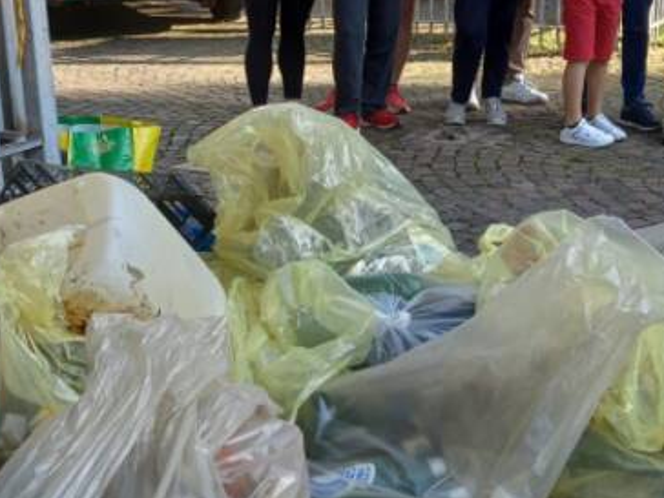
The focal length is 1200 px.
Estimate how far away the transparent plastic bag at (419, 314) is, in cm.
281.2
